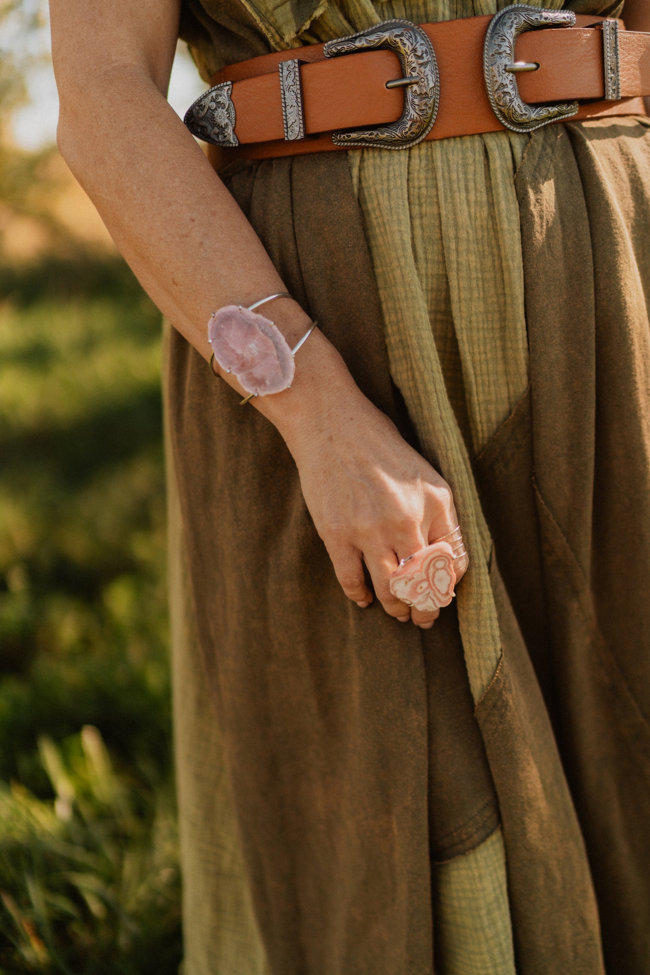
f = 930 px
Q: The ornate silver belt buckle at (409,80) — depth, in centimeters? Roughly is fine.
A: 45 centimeters
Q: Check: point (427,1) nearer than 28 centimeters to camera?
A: no
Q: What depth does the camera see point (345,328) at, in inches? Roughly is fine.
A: 19 inches
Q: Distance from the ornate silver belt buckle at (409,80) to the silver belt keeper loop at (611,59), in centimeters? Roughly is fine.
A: 11 centimeters
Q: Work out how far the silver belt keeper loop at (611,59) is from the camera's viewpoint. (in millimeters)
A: 477 millimeters
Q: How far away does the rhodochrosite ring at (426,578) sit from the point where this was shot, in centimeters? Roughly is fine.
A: 44 centimeters
